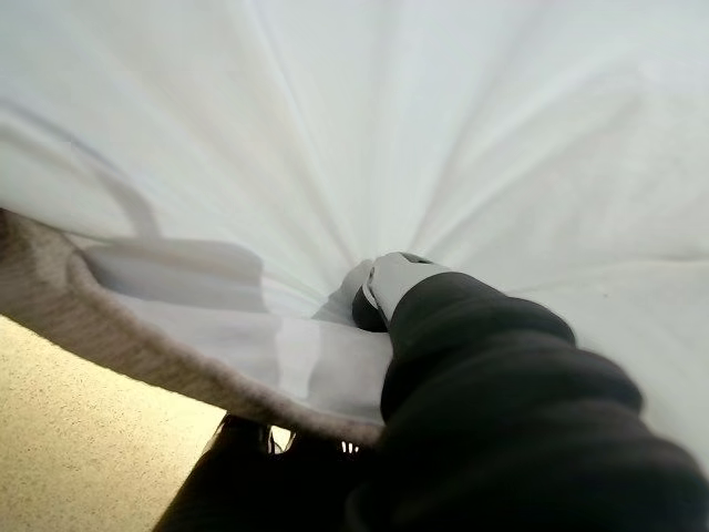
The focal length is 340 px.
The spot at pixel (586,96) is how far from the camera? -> About 0.168 meters.
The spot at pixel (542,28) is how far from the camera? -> About 0.155 meters.
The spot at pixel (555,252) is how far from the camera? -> About 0.182 meters.
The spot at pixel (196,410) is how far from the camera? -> About 0.378 meters.
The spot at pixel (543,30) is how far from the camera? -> About 0.155 meters.
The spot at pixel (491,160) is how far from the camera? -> About 0.169 meters.
